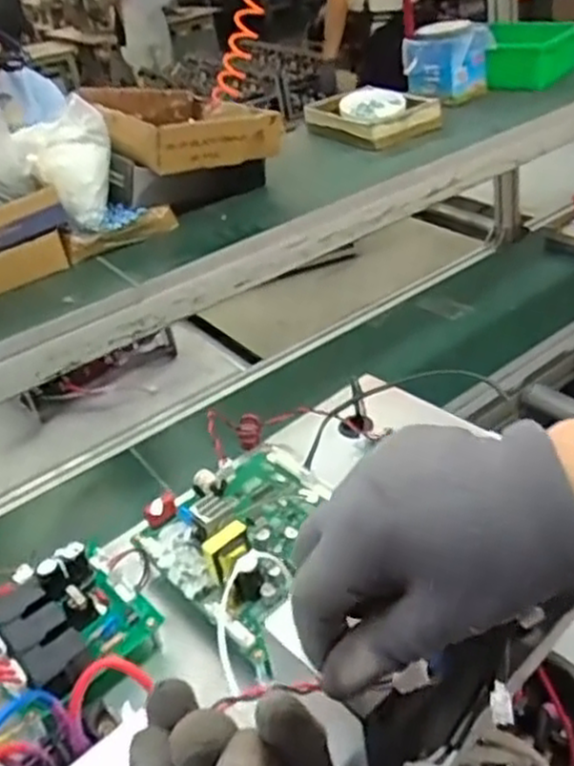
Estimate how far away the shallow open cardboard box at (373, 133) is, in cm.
109.5
